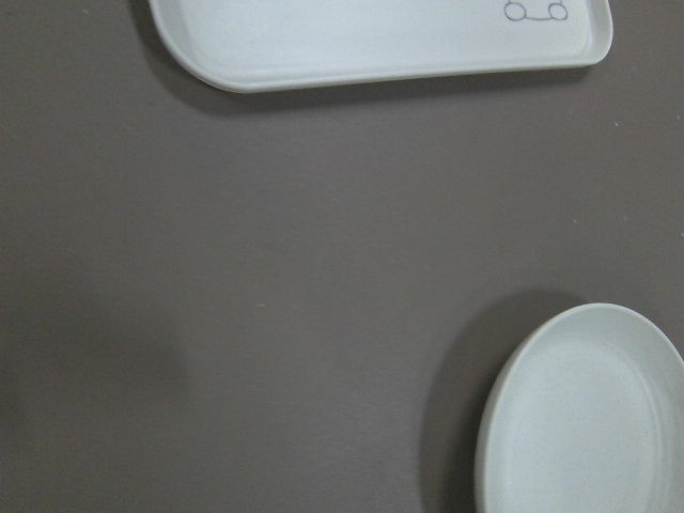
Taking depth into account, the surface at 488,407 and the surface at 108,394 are 7.3 inches apart.
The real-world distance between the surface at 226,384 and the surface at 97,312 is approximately 2.4 inches.
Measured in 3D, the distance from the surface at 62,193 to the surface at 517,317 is 9.8 inches.
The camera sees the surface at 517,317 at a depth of 11.8 inches.
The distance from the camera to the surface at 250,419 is 8.9 inches.
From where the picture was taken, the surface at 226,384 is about 8.8 inches away.
